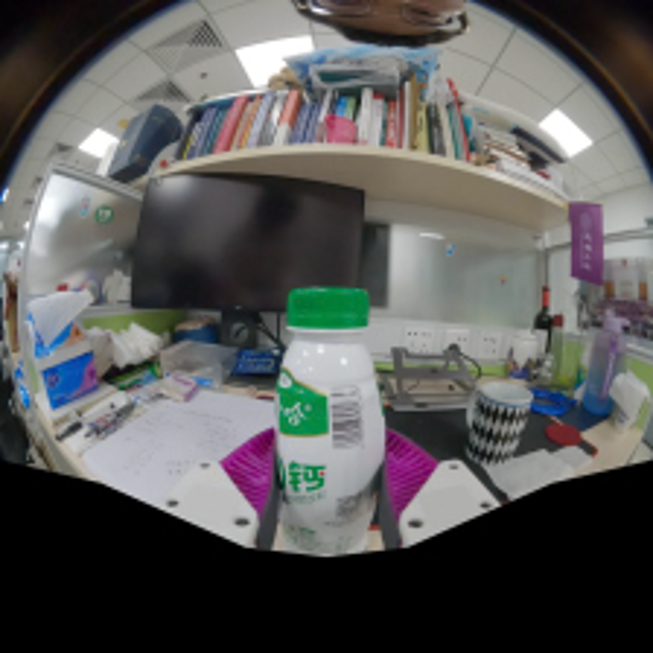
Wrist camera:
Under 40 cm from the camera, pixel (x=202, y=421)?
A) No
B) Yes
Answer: B)
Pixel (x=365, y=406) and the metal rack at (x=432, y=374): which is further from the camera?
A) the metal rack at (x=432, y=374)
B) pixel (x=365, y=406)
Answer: A)
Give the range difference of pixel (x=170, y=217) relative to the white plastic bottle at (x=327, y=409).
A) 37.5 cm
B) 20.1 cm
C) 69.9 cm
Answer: A)
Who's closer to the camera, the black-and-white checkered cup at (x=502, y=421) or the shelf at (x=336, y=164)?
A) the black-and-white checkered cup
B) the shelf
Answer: A)
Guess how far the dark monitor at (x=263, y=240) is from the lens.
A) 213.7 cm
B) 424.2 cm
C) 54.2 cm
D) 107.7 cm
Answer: C)
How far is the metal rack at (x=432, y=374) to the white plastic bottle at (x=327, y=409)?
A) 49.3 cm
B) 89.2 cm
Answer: A)
